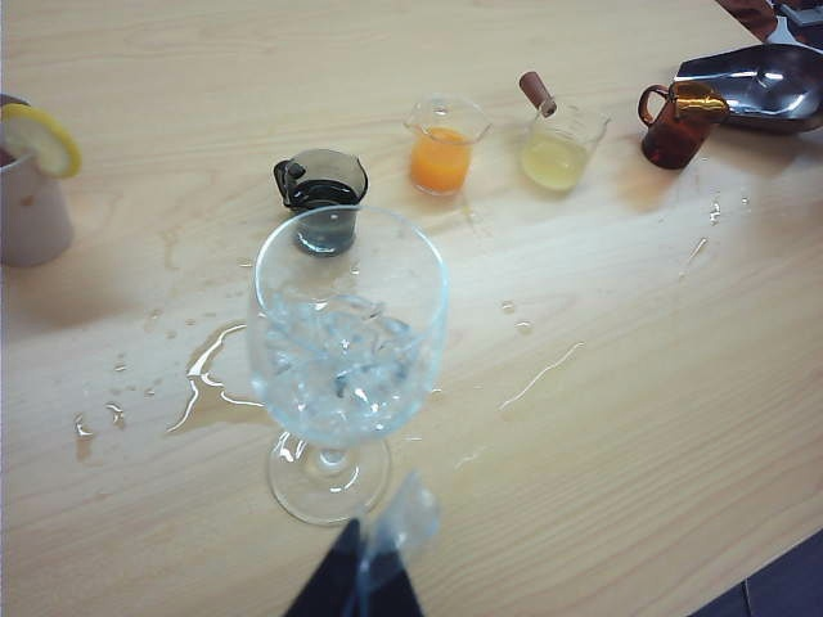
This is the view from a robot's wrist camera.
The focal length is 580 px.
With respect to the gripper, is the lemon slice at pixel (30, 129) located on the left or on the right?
left
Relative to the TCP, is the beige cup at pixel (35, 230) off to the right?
no
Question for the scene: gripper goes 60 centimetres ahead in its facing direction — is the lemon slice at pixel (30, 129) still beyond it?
no
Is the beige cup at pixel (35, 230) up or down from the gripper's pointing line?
down
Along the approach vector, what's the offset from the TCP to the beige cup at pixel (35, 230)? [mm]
~288 millimetres
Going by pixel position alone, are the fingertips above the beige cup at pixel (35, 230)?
no
